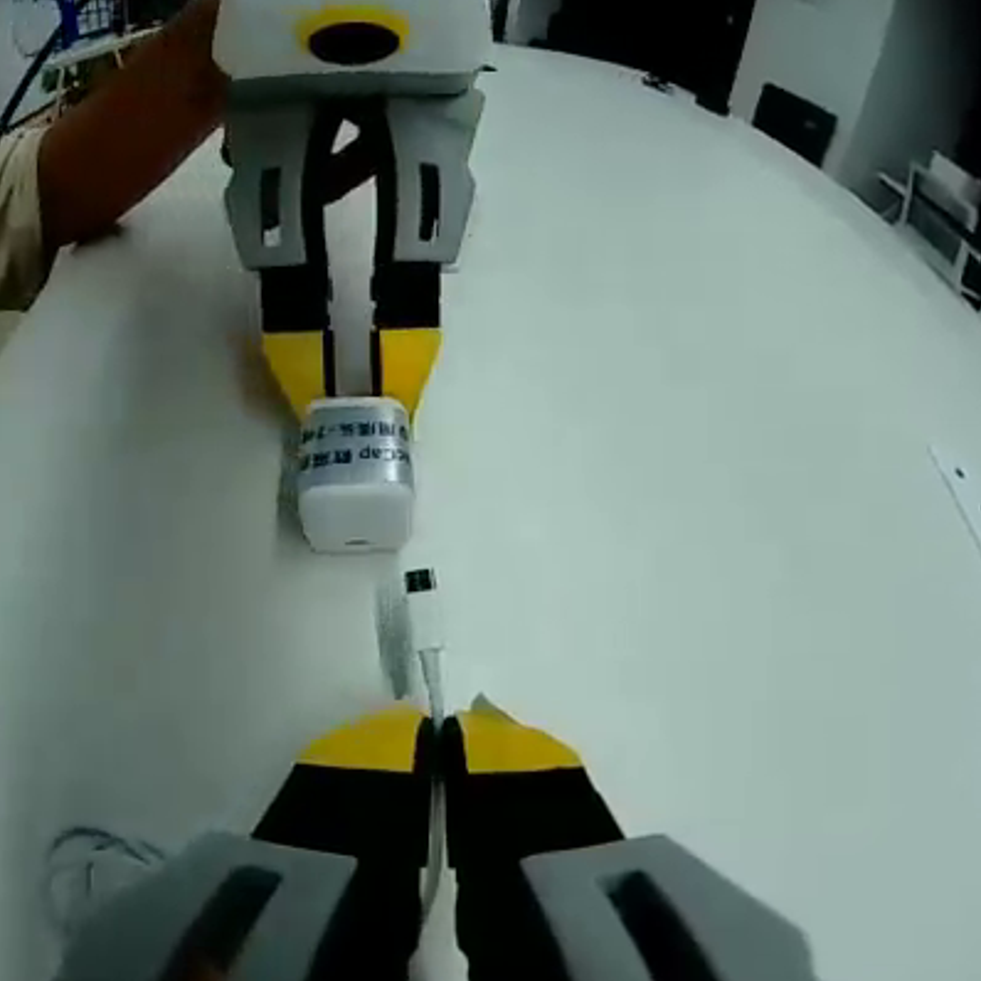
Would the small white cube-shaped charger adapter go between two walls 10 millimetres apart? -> no
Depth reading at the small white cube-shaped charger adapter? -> approximately 148 millimetres
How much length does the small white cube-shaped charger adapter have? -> approximately 47 millimetres
